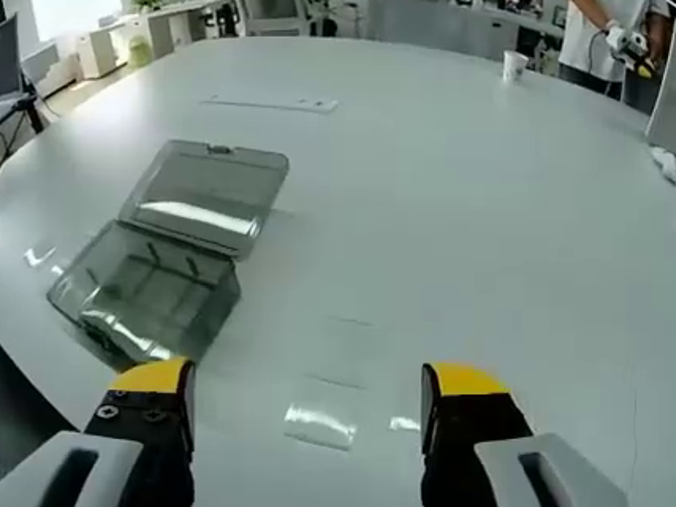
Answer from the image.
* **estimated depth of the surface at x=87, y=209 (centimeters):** 37
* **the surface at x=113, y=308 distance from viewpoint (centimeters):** 27
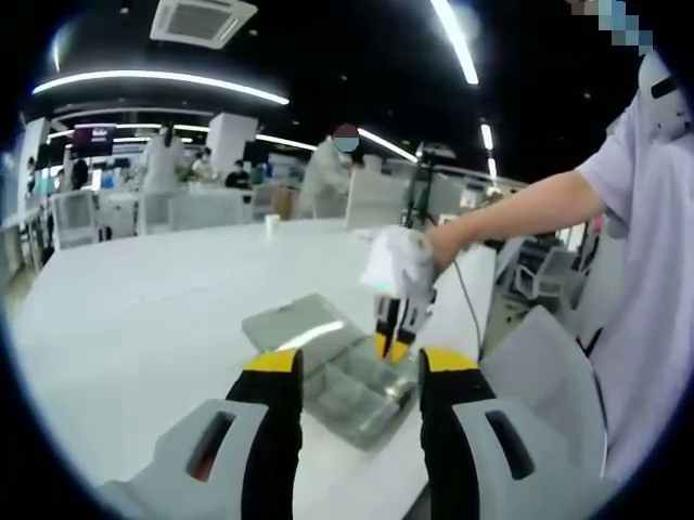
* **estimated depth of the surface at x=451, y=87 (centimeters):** 261
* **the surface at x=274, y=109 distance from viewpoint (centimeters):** 436
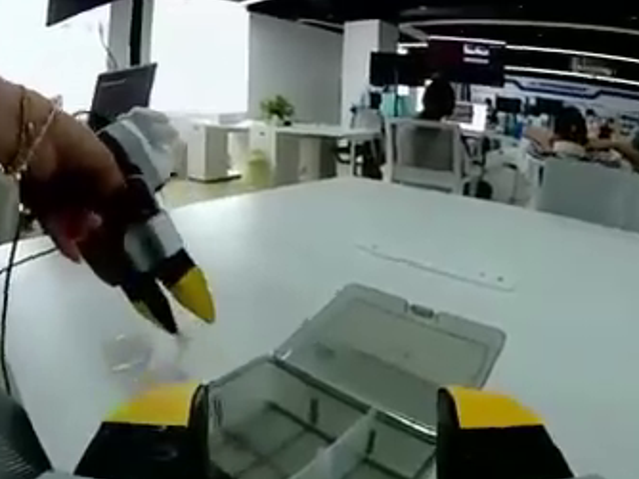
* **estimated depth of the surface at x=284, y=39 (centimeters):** 529
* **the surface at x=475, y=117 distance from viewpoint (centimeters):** 279
